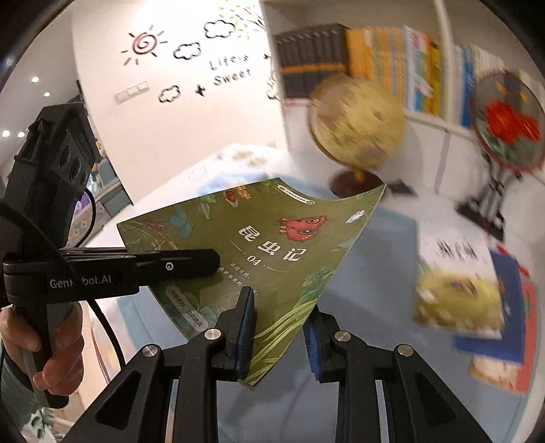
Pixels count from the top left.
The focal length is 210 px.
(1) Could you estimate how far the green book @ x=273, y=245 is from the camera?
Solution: 16.0 centimeters
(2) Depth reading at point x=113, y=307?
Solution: 32.2 centimeters
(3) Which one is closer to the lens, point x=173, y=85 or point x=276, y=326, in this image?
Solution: Point x=276, y=326
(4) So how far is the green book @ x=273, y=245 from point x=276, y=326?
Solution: 6.8 centimeters
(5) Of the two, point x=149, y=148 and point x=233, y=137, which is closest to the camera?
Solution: Point x=149, y=148
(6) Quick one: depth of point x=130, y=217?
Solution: 59.2 centimeters
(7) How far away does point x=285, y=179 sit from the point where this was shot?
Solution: 53.9 centimeters
